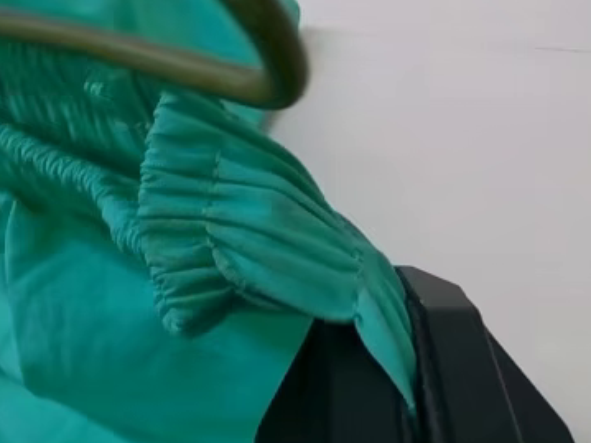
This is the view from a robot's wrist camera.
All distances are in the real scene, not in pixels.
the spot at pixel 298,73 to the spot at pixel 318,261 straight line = 1 inch
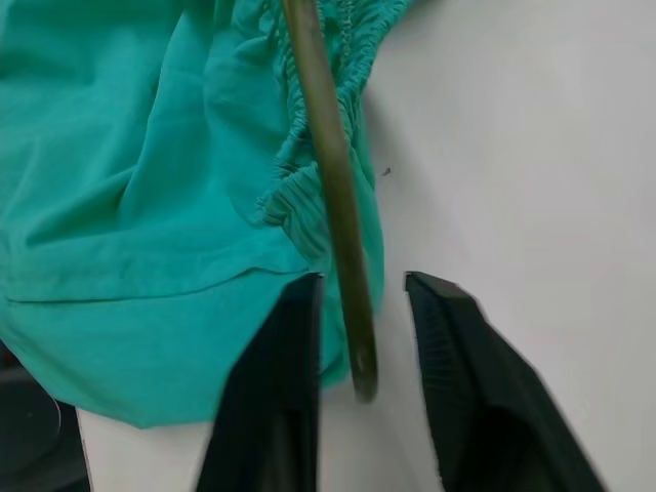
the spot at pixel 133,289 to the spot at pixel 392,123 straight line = 6 inches
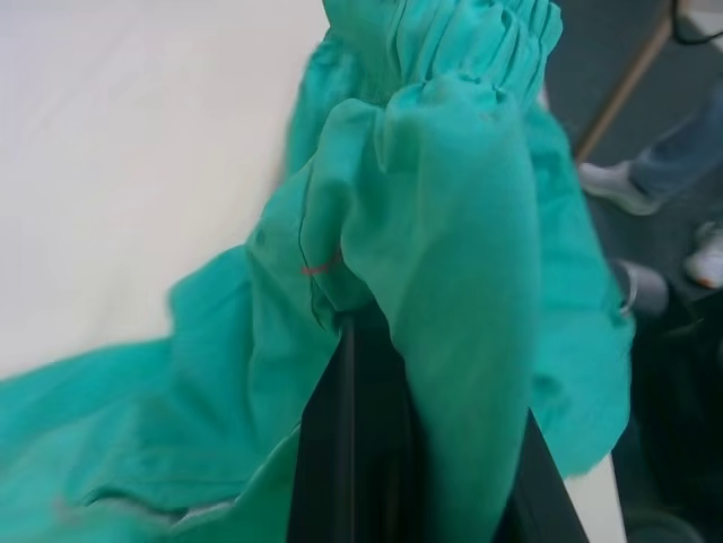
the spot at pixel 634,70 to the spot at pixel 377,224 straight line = 32 inches
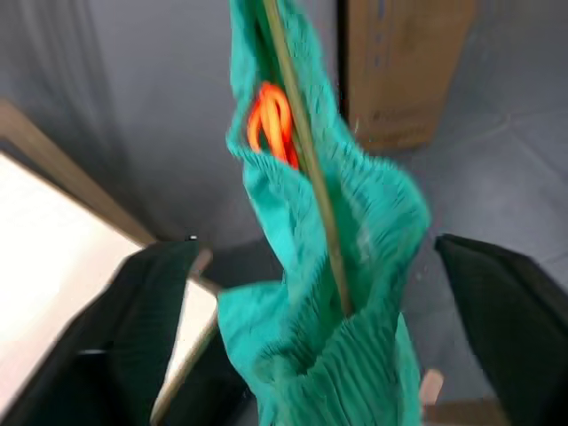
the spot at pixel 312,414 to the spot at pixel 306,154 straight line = 3 inches
